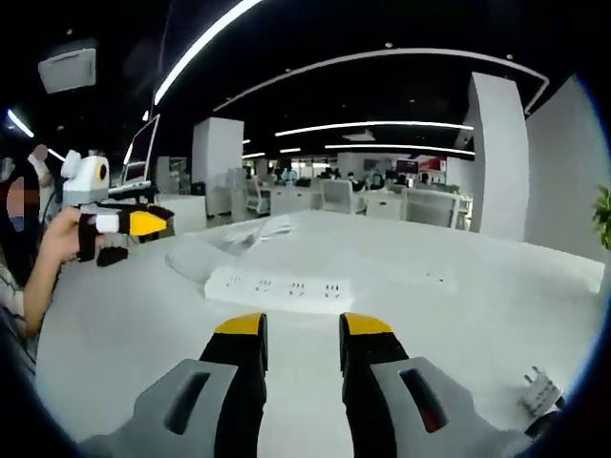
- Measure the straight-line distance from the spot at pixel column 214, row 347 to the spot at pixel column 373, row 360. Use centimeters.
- Roughly 6.9 cm.
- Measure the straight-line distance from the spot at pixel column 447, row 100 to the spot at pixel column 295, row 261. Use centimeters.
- Roughly 379.8 cm.
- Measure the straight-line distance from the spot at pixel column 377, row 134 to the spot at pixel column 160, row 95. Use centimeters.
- Roughly 466.3 cm.
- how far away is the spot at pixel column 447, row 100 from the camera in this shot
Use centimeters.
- About 225.9 cm.
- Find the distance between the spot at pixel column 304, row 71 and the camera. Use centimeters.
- I'd estimate 238.1 cm.
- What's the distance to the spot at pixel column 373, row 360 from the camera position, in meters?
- The camera is 0.069 m from the spot at pixel column 373, row 360.
